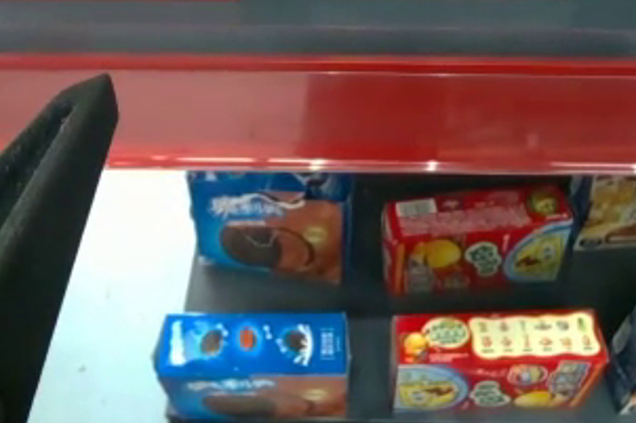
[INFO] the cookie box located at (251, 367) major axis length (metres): 0.132
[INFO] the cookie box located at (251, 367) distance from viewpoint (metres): 0.474
